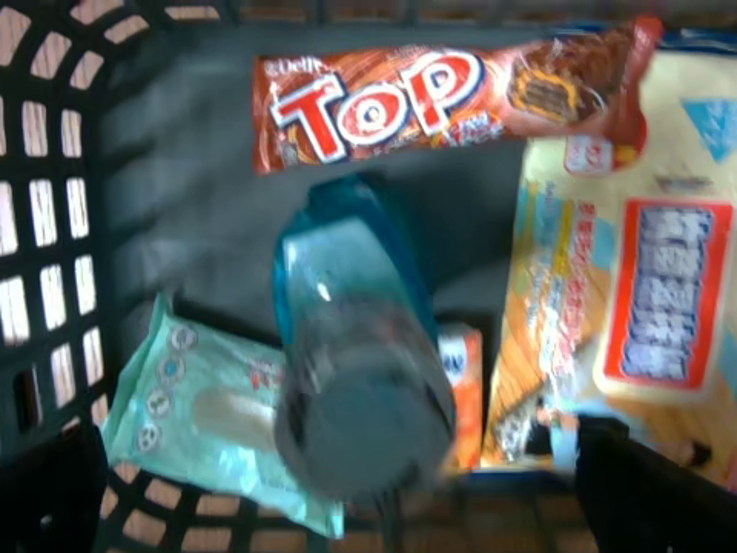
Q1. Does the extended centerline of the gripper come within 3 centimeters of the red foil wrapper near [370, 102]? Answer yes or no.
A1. No.

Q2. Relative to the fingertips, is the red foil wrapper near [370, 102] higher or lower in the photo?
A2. Higher.

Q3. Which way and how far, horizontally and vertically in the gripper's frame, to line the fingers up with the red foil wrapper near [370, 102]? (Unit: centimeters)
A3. Right: 1.5 centimeters, up: 4.5 centimeters.

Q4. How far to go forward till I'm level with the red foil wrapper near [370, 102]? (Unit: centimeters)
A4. 16.3 centimeters.

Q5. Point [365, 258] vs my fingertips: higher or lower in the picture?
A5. Higher.

